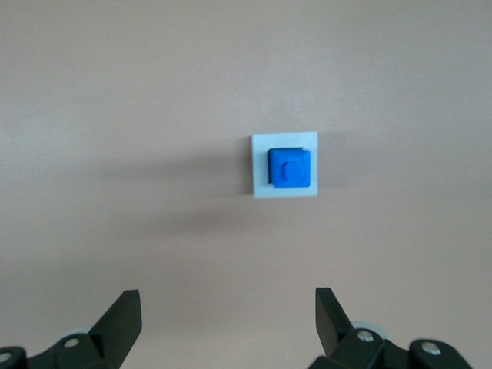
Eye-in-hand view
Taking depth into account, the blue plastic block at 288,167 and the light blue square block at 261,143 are 7.7 cm apart.
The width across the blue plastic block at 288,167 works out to 5.2 cm.
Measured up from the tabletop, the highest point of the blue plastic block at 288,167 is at 14.2 cm.
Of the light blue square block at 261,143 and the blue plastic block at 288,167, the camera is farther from the light blue square block.
